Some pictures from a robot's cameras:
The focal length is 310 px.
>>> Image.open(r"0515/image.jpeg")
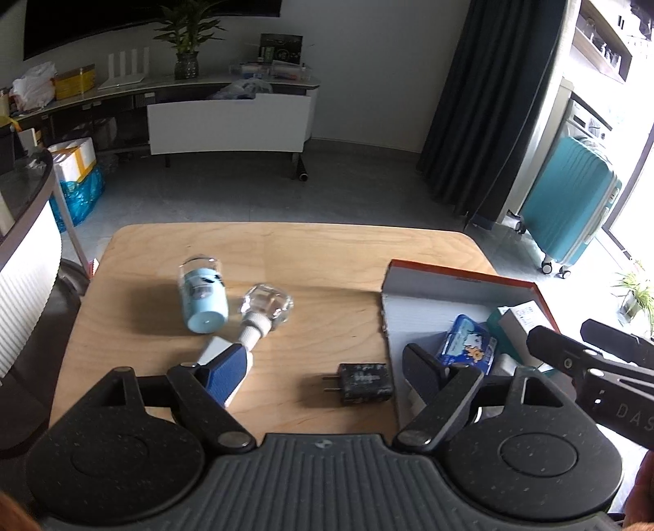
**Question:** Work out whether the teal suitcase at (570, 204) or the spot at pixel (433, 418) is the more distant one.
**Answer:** the teal suitcase at (570, 204)

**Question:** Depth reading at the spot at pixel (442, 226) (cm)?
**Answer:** 123.4 cm

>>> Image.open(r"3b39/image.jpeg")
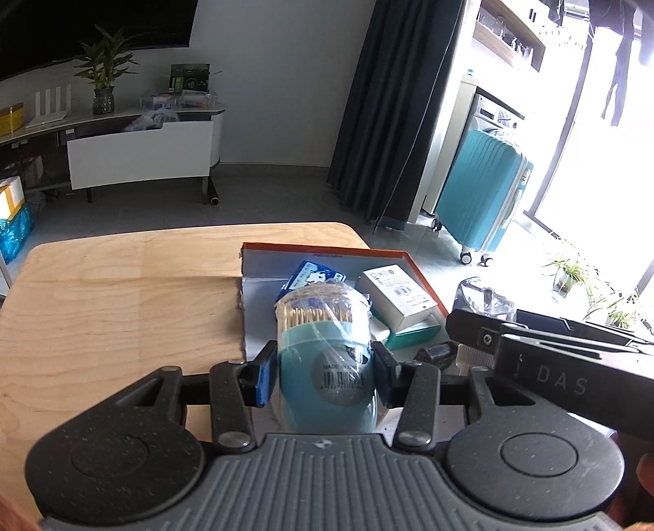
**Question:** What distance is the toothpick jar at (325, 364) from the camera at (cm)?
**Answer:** 11.6 cm

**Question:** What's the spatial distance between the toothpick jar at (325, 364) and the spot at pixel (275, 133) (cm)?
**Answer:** 164.0 cm

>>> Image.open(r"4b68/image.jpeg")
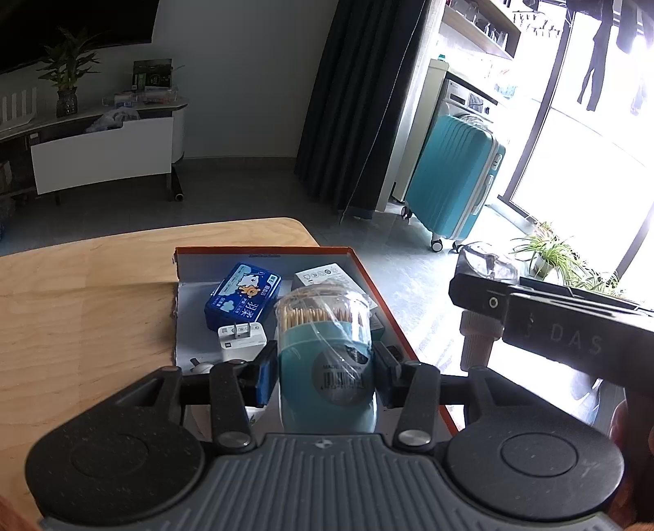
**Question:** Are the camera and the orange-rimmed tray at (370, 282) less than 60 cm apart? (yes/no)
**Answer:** yes

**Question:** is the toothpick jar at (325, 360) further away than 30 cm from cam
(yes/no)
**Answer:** no

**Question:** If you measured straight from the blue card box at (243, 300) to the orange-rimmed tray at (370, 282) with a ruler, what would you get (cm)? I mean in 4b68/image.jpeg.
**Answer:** 14.8 cm

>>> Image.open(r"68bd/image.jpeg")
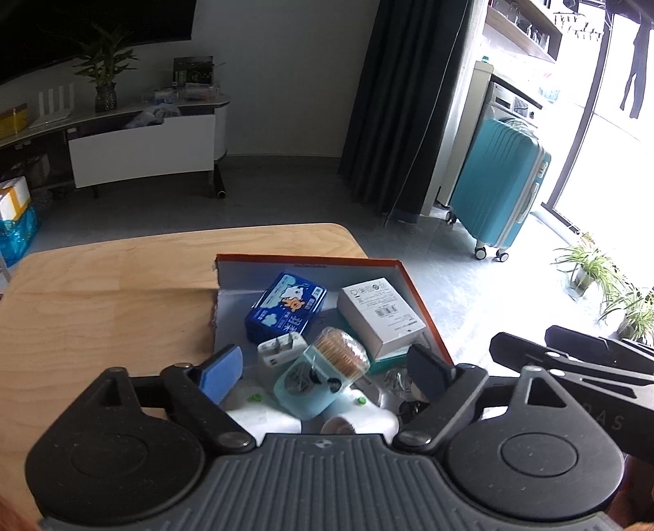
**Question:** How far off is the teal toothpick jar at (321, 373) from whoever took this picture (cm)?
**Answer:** 21.3 cm

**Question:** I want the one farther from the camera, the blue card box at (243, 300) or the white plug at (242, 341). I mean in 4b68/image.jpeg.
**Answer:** the blue card box

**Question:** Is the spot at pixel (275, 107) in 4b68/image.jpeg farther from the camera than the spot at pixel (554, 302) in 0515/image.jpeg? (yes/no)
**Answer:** yes

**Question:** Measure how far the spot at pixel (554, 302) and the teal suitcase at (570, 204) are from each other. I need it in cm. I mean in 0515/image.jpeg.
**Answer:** 44.0 cm

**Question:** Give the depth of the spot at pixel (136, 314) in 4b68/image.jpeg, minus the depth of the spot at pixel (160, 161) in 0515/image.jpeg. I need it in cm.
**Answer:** -95.8 cm

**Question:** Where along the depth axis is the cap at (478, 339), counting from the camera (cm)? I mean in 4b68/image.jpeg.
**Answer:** 15.2 cm

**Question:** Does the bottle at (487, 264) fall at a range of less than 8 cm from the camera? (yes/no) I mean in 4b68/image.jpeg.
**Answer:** no

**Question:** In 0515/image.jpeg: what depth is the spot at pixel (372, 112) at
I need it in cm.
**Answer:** 140.8 cm

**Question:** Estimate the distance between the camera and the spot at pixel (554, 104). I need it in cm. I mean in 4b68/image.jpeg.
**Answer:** 160.2 cm

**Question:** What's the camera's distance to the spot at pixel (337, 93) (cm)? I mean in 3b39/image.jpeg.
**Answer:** 143.6 cm

